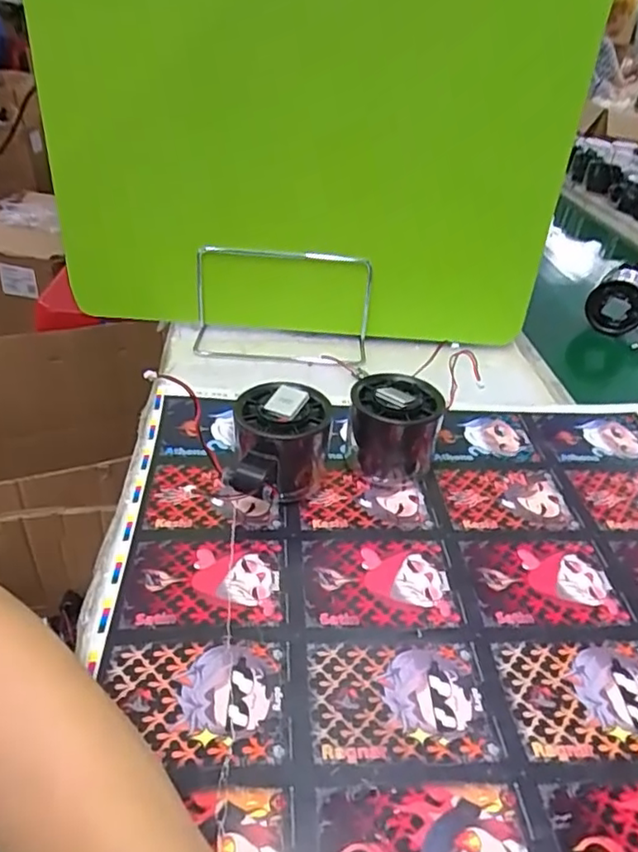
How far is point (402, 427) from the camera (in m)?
0.364
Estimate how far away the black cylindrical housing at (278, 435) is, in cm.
36.5
